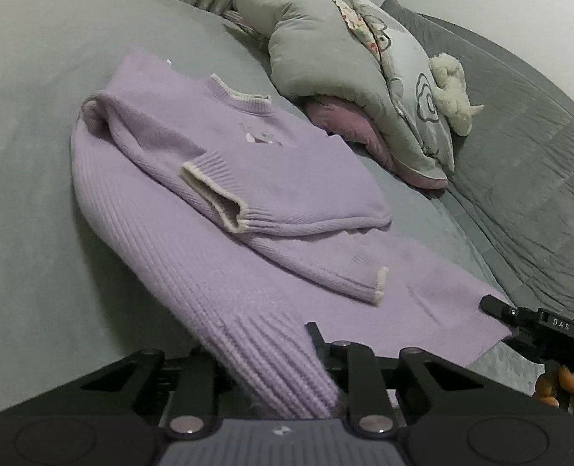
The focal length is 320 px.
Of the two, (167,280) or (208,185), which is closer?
(167,280)

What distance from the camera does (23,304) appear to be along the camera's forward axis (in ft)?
0.41

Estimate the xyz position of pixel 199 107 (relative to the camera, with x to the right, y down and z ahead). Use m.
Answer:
(-0.092, -0.135, 0.319)

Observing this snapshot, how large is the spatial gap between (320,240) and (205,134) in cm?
14.7

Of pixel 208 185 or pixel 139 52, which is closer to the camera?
pixel 208 185

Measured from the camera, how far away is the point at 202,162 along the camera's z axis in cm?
25.3

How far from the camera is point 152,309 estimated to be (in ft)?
0.58

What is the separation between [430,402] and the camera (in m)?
0.06

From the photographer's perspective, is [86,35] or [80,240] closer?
[80,240]

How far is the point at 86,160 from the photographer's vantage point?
0.617ft

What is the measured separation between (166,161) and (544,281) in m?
0.90

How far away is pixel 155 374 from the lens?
80 millimetres

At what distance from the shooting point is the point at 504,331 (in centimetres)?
25.7

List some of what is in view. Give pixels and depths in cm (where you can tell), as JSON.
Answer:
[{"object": "quilted grey blanket", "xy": [550, 171], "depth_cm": 70.5}, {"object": "lilac knit sweater", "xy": [246, 197], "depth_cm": 25.7}, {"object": "grey bed", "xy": [8, 171]}, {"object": "white plush toy", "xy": [454, 84], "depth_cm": 82.1}]

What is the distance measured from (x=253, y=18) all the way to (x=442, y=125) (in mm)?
679

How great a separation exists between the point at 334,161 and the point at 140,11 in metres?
0.68

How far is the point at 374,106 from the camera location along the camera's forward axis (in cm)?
65.8

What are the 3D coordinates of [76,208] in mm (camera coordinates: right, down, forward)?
(-142, -19, 185)
